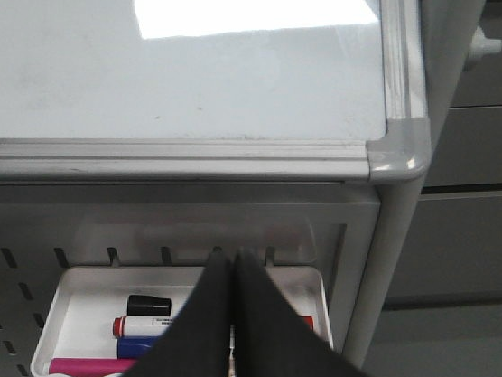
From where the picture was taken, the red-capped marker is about 13 inches away.
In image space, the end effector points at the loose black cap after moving down.
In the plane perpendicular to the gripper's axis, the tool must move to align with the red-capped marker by 2 inches to the left and 6 inches down.
